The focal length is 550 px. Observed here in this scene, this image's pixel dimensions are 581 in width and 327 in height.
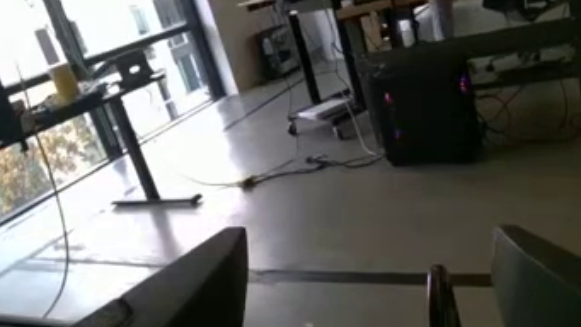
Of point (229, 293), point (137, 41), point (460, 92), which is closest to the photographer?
point (229, 293)

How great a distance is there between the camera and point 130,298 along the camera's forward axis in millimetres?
74

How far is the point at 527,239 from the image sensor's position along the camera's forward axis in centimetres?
9.5

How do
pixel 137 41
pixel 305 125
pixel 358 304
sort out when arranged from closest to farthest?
pixel 358 304
pixel 305 125
pixel 137 41

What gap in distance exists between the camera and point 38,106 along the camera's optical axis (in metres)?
3.04

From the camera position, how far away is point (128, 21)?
17.175ft

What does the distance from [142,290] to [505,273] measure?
6.2cm

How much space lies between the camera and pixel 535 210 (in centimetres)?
224.9

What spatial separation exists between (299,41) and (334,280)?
263.1 centimetres

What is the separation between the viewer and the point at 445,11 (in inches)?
132.47

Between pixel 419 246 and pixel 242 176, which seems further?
pixel 242 176

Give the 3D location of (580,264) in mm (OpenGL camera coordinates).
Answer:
(45, -16, -83)

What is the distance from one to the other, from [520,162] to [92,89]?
2367mm

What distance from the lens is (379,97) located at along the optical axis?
3.27 metres

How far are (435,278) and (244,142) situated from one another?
3.98 metres

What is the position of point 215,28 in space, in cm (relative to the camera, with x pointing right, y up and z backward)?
(-75.4, 137.9, -563.3)

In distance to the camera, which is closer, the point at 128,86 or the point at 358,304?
the point at 358,304

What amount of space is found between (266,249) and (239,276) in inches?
100.84

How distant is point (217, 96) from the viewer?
5.97 m

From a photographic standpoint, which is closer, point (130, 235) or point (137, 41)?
point (130, 235)

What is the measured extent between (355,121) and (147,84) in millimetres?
1530

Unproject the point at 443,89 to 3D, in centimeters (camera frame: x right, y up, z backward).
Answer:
(86.6, 41.8, -304.9)

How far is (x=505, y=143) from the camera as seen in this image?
295.7cm
